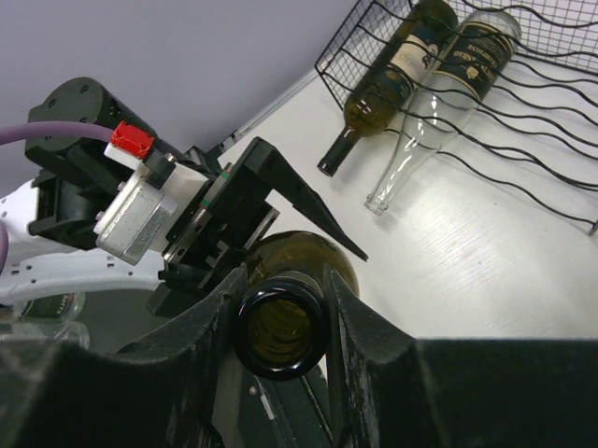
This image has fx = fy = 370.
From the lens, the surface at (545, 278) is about 43.3 centimetres away.
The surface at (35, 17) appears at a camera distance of 46.8 centimetres.
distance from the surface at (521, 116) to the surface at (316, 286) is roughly 50.9 centimetres
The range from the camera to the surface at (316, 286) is 11.4 centimetres.
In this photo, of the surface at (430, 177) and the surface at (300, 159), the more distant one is the surface at (300, 159).
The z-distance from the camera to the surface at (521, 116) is 49.4 centimetres.
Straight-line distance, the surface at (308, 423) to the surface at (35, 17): 65.0 centimetres.
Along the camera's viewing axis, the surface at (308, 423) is 50.6 centimetres out.
